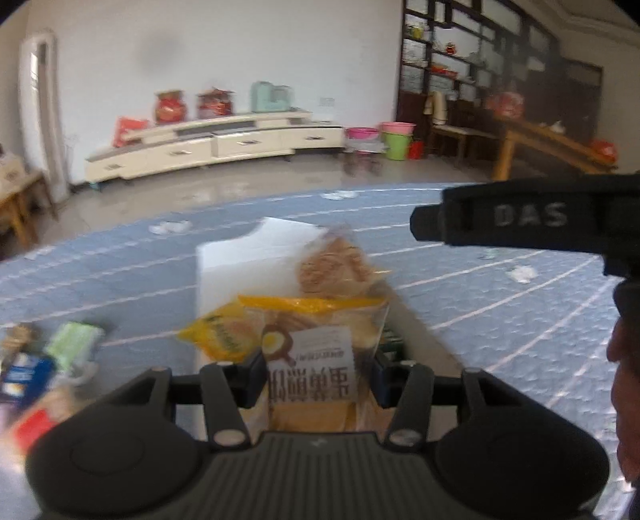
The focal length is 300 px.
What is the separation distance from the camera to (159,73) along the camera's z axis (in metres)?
1.65

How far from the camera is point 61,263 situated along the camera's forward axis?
0.32 metres

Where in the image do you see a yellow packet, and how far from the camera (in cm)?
(220, 335), 20.4 cm

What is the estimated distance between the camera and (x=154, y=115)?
73.38 inches

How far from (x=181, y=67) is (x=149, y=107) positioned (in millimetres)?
413

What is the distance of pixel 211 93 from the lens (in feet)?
6.16

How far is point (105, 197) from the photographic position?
1.85 meters

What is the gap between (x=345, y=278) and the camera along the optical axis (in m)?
0.24

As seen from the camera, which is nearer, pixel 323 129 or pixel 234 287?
pixel 234 287

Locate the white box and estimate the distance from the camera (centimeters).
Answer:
(248, 264), 31.6 centimeters

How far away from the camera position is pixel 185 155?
2.03 meters

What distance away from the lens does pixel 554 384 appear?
8.25 inches

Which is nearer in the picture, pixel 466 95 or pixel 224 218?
pixel 224 218

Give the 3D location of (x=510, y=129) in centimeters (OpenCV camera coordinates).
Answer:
(132.4, -108.1, 151.7)

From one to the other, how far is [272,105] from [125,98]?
4.097ft

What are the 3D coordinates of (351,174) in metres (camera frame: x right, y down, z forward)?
(0.262, -0.848, 2.147)

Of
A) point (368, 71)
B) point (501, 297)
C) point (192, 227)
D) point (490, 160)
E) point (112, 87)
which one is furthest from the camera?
point (490, 160)

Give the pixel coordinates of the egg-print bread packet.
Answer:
[315, 359]

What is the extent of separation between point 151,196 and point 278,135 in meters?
1.10

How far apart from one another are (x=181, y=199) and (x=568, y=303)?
2.01 metres
